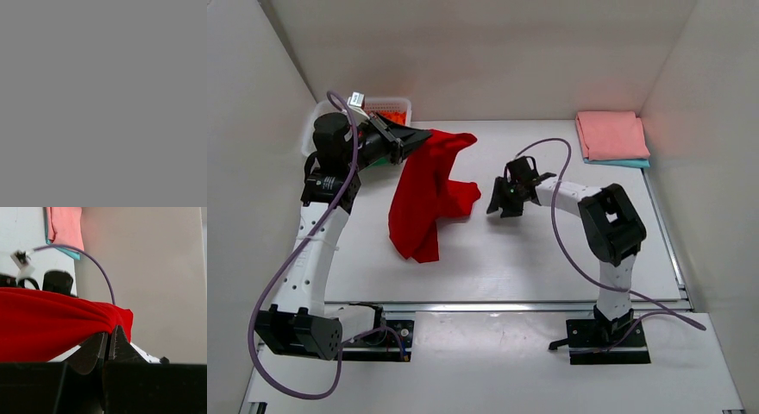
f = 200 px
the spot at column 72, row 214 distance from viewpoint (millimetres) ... 828
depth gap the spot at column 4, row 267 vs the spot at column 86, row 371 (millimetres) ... 494
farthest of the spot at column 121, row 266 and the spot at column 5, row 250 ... spot at column 121, row 266
